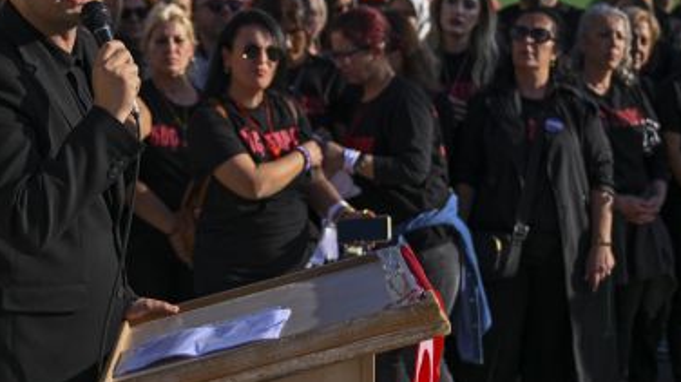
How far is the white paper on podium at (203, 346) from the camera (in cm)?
319.3
